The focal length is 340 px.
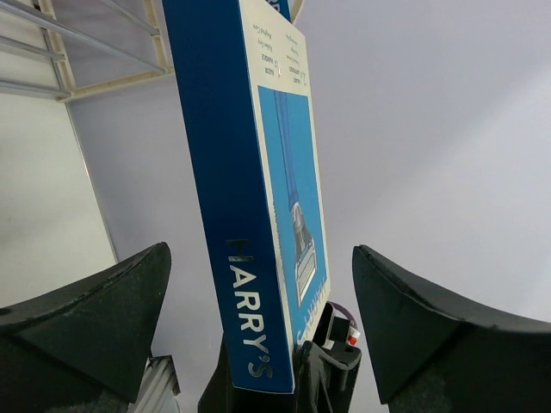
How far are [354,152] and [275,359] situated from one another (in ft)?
1.610

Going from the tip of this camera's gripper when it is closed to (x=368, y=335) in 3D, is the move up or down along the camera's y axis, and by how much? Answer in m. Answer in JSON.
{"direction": "down", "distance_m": 0.029}

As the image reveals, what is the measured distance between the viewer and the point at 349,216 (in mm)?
636

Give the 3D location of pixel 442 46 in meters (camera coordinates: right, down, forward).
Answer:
(0.276, -0.270, 0.550)

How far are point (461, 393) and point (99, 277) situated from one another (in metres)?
0.097

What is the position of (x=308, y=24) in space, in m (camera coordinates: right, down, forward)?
(0.058, -0.308, 0.557)

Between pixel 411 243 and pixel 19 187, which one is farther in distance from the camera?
pixel 411 243

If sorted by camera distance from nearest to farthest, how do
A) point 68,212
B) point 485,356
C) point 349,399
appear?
point 485,356, point 349,399, point 68,212

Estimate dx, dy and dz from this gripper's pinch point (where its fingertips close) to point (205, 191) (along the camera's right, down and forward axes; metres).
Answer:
(-0.026, -0.026, 0.003)

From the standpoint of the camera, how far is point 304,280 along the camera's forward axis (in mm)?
202

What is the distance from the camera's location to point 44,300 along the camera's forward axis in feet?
0.272

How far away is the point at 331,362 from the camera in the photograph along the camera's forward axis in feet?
0.695

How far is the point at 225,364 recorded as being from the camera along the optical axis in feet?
0.612

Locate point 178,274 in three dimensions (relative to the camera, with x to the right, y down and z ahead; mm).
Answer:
(-196, 133, 695)

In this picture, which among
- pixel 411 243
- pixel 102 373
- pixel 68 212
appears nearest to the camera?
pixel 102 373

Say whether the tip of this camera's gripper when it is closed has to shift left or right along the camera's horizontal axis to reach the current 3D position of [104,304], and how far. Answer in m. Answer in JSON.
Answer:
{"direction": "left", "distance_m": 0.041}

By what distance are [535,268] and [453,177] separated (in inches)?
9.58

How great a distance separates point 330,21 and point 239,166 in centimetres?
51.3

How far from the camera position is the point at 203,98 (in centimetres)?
13.7

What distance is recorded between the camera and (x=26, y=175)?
0.461 m

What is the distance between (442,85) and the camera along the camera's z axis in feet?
1.855

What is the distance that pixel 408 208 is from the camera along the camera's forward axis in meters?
0.623

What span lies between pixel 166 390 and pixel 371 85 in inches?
29.07

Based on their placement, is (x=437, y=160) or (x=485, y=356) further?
(x=437, y=160)

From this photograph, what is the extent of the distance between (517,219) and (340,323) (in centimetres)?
48.6

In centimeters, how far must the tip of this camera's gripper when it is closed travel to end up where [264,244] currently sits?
0.5

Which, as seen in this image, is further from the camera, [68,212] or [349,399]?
[68,212]
